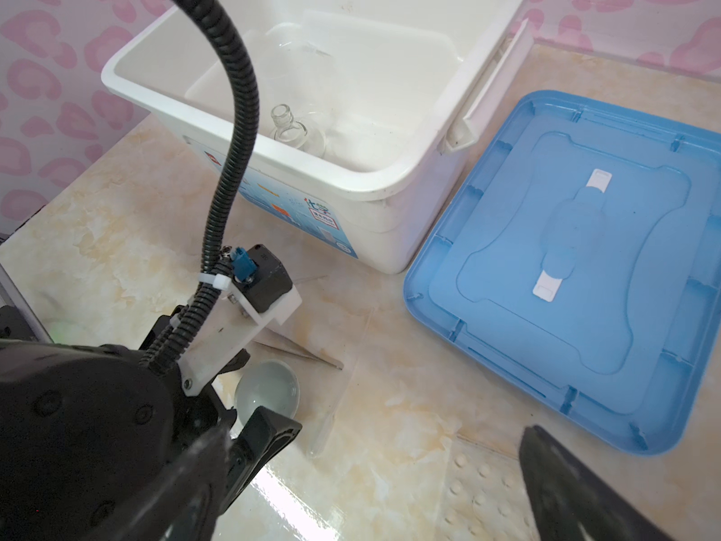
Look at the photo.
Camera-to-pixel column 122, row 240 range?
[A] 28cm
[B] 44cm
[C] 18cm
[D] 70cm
[B]
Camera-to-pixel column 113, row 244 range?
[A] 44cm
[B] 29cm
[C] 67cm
[A]
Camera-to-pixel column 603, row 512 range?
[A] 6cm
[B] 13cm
[A]
